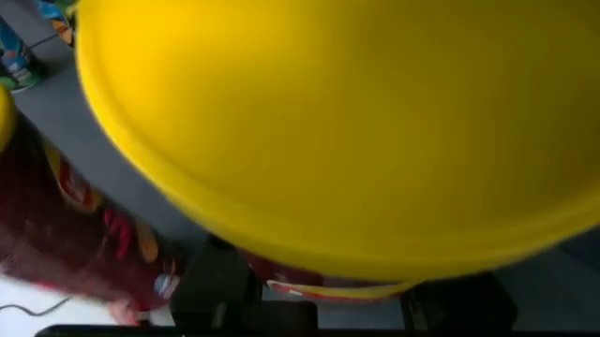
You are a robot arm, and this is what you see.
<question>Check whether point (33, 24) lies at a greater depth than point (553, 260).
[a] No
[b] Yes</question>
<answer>b</answer>
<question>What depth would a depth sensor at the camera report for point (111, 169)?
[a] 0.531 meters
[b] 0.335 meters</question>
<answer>b</answer>
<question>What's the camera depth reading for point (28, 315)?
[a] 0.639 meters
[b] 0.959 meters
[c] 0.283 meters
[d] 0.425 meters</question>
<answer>c</answer>
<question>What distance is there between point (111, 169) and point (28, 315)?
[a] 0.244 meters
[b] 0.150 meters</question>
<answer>b</answer>
